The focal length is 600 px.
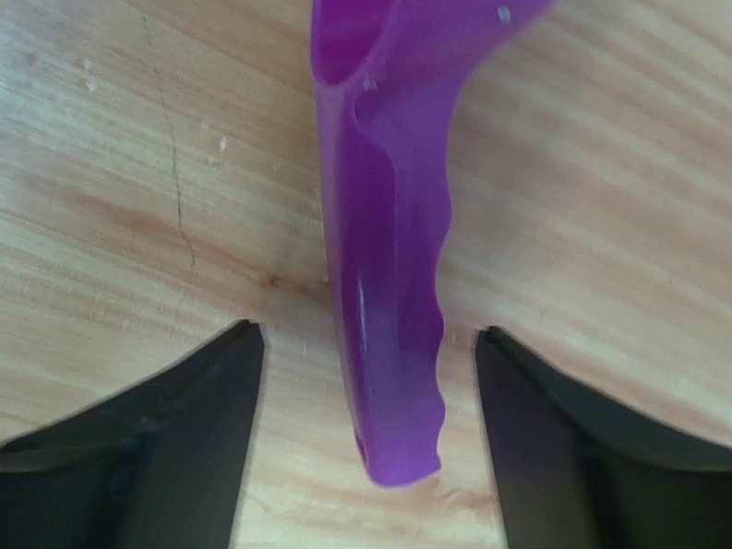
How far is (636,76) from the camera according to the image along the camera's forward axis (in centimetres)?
14.6

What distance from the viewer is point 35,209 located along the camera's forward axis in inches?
5.34

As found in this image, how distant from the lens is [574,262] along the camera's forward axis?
16.7 cm

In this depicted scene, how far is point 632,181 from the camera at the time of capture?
0.16 metres

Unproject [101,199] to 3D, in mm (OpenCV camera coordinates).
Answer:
(-61, -17, 137)

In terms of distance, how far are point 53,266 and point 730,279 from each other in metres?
0.19

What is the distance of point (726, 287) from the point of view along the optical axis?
181 millimetres

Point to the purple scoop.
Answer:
(392, 313)

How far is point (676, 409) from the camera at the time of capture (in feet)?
0.66

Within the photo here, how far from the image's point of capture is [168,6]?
0.12 metres

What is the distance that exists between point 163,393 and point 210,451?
0.01 m

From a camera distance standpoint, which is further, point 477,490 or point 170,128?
point 477,490

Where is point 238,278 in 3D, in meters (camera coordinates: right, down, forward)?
(-0.032, 0.001, 0.152)

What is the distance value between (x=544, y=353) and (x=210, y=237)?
104 millimetres

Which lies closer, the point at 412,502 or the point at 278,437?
the point at 278,437

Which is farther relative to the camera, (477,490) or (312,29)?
(477,490)

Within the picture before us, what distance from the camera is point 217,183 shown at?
5.51 inches

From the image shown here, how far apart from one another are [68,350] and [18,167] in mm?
48
